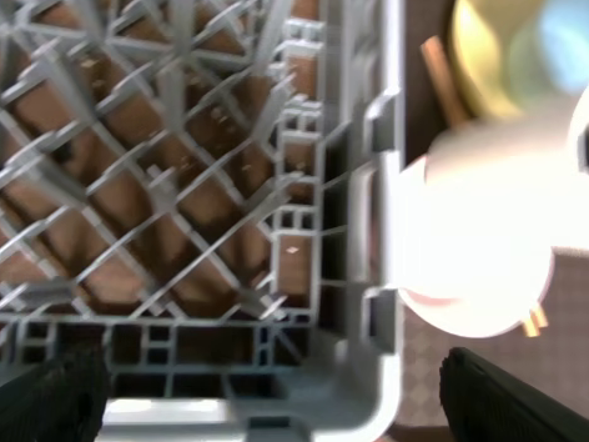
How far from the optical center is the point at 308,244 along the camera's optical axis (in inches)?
10.79

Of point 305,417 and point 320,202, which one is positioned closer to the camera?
point 305,417

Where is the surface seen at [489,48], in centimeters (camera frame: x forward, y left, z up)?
(33.3, -15.7, 13.9)

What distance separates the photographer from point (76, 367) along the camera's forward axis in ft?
0.272

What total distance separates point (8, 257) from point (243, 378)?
15.7cm

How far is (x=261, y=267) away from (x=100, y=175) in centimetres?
11.9

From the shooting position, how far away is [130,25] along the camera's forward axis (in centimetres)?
26.3

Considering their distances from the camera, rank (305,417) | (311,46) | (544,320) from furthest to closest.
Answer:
(544,320) → (311,46) → (305,417)

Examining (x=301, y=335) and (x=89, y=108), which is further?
(x=301, y=335)

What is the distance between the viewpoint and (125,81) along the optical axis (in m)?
0.244

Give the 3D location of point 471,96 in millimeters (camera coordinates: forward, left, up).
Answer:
(321, -137, 97)

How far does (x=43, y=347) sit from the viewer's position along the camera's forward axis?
224mm

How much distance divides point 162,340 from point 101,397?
15.0cm

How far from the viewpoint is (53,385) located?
0.074 m

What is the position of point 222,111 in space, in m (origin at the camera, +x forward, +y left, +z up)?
(0.275, 0.049, 0.074)

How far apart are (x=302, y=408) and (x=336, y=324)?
0.061 meters

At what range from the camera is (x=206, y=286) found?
25.8 cm

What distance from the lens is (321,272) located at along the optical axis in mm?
271

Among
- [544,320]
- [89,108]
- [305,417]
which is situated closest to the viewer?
[305,417]

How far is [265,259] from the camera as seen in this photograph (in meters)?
0.269

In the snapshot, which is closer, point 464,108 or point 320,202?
point 320,202

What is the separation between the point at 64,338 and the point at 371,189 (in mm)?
197

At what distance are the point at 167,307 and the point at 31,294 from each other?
83 mm
